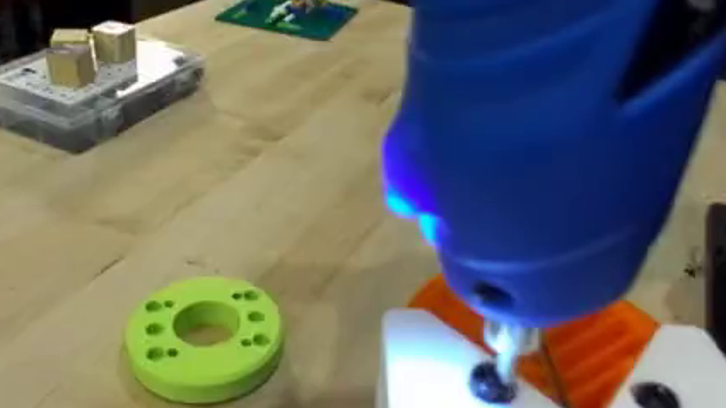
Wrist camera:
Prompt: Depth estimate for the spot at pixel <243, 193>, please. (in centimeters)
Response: 51.2

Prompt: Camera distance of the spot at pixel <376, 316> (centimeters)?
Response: 40.6

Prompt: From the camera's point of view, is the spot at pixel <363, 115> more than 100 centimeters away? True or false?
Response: False

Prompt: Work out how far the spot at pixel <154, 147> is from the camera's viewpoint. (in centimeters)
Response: 55.8

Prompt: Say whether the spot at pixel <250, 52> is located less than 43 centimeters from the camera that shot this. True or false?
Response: False

